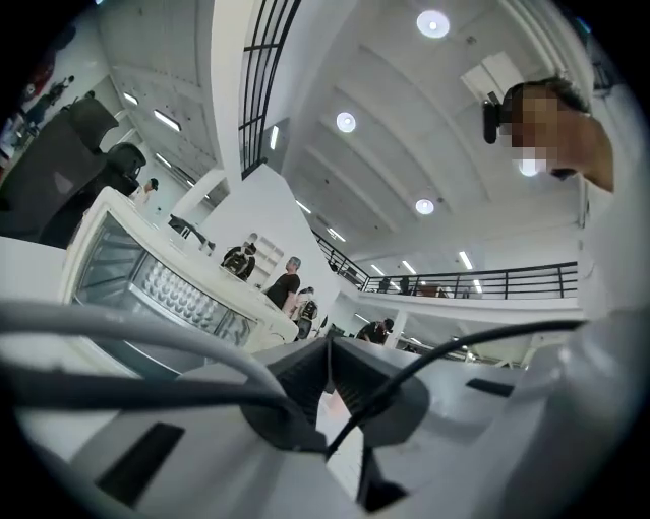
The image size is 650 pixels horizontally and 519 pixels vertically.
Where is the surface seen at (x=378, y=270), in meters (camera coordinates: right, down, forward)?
(2.388, 0.496, 6.521)

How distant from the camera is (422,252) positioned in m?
5.29

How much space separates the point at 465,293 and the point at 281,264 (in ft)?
15.43

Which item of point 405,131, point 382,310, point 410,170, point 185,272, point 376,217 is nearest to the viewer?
point 185,272

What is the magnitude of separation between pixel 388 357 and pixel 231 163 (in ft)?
12.79

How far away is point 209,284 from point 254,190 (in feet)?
13.93

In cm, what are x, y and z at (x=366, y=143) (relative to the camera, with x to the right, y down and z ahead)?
(125.0, -351.6, 386.9)

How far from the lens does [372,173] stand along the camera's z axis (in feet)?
14.82

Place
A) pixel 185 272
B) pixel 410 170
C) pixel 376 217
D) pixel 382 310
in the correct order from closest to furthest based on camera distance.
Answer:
1. pixel 185 272
2. pixel 410 170
3. pixel 382 310
4. pixel 376 217

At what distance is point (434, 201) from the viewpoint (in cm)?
408.0

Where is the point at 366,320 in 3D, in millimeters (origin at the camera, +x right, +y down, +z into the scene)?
(1786, 2626, 6150)

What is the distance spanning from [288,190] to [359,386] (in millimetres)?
4576

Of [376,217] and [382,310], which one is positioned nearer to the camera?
[382,310]

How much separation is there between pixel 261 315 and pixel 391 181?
543.3 cm

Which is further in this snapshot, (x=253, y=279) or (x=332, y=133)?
(x=332, y=133)

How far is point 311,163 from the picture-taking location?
5245 mm

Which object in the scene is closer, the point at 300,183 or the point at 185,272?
the point at 185,272

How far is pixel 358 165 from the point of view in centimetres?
453.5

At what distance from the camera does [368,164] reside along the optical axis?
4.35 meters

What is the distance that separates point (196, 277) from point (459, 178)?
17.968 feet

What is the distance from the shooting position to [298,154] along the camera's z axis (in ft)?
16.55

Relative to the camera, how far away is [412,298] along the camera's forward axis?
3.79 meters

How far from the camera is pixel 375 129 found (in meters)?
3.40
